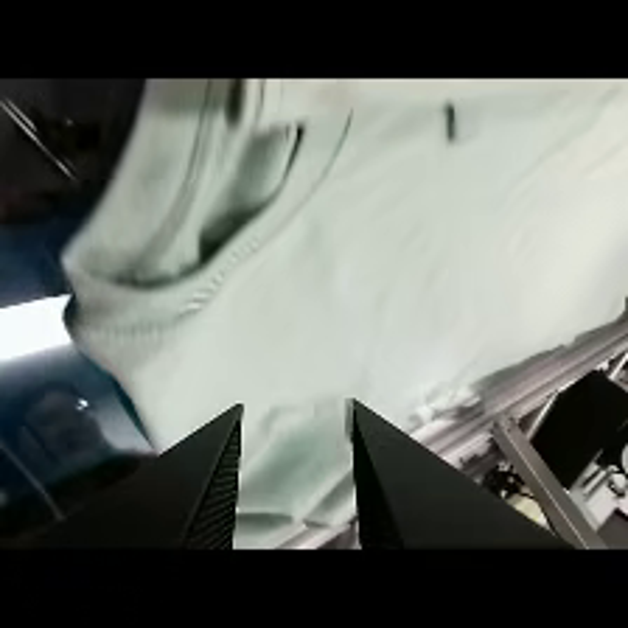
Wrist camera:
The spot at pixel (43, 511) is less than 7 inches from camera, true?
Answer:
no
Depth reading at the spot at pixel (116, 144) (inches)?
Answer:
9.4 inches
the spot at pixel (211, 357) further than 6 inches from cam
Answer:
yes
What's the z-distance of the spot at pixel (278, 273) from the camera (inches)?
Answer:
12.9 inches
